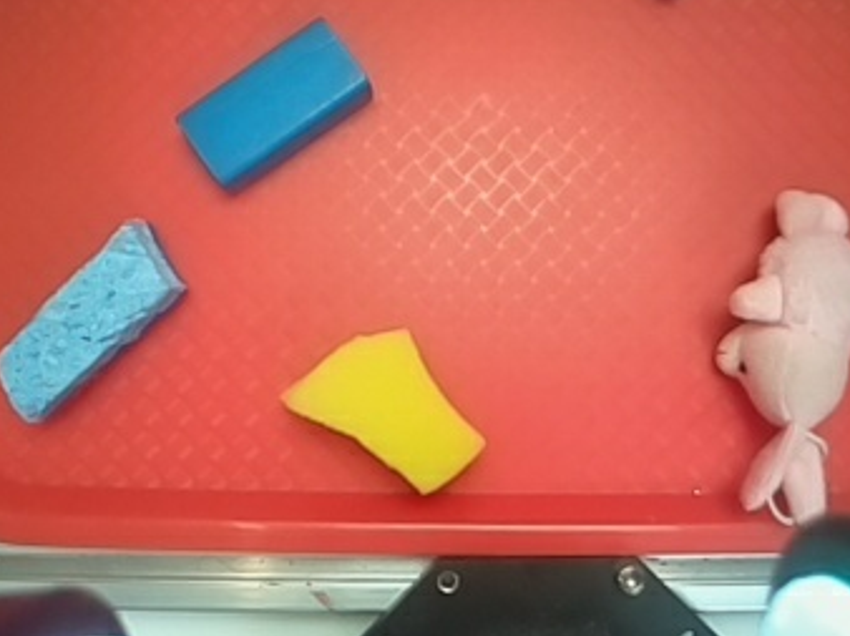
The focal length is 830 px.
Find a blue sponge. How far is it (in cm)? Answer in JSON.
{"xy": [89, 320], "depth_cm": 26.9}
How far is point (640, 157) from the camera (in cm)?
28.9
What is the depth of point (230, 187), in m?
0.28
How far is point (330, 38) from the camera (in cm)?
27.6
